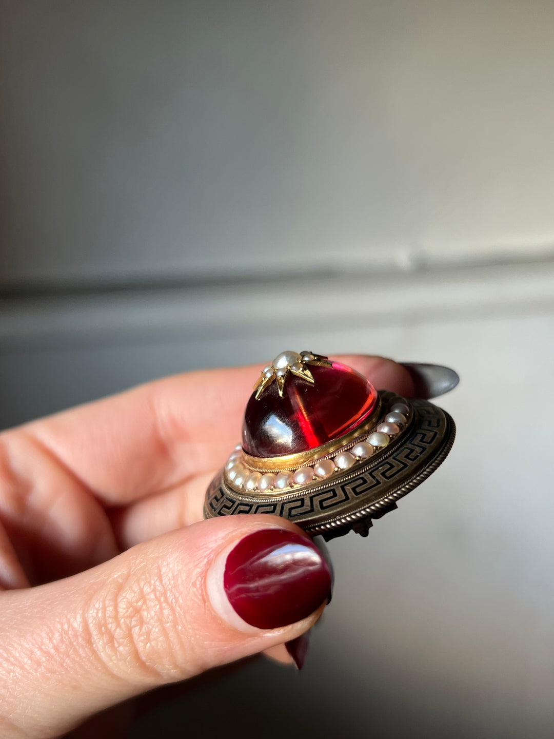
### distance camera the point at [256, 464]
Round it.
Around 11 centimetres.

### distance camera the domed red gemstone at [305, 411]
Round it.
Around 11 centimetres.

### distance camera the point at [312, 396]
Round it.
Around 11 centimetres.

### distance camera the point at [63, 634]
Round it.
Around 10 centimetres.

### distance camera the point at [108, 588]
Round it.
Around 10 centimetres.

